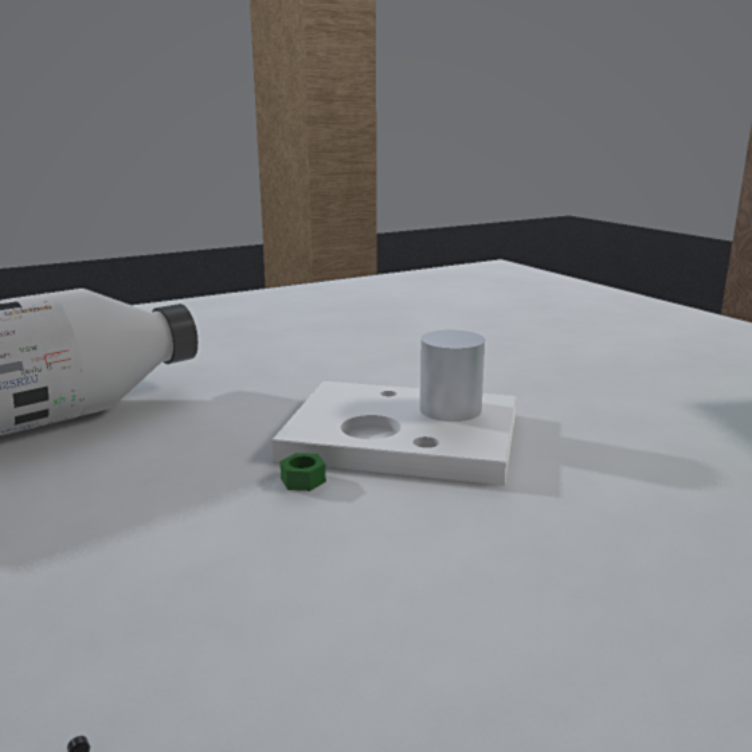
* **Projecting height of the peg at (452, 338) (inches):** 1.3
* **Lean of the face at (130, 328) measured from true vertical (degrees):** 29
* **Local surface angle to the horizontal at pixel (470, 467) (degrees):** 90
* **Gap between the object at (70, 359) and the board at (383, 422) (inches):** 2.7
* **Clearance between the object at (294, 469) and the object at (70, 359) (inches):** 3.9
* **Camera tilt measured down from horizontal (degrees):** 20
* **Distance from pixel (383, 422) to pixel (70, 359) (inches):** 5.6
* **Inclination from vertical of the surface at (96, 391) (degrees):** 23
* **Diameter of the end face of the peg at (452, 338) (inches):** 1.1
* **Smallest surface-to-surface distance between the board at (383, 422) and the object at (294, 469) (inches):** 0.2
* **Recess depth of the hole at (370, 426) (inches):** 0.2
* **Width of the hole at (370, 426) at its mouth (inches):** 1.0
